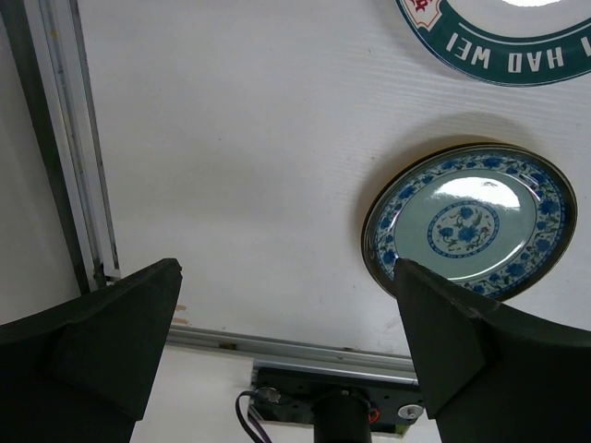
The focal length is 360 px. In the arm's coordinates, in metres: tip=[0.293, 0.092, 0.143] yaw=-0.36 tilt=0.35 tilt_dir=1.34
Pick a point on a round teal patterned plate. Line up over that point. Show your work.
Round teal patterned plate: at (483, 214)
Spot straight below the gripper: (298, 156)
Gap right in the image ≈ 0.139 m
Gap up in the image ≈ -0.041 m
Image right, in the arm's axes = (cos(yaw), sin(yaw)) = (cos(-0.36), sin(-0.36)) = (0.936, -0.352)
Image up, in the arm's axes = (-sin(yaw), cos(yaw)) = (0.352, 0.936)
Move = gap right × image right + gap up × image up = 0.139 × (0.936, -0.352) + (-0.041) × (0.352, 0.936) = (0.116, -0.087) m
Target = tip + move = (0.293, 0.092) + (0.116, -0.087) = (0.409, 0.005) m
Length of the move = √(0.116² + (-0.087)²) = 0.145 m
Already lined up (within 0.02 m)? 0.145 ≥ 0.02, so no
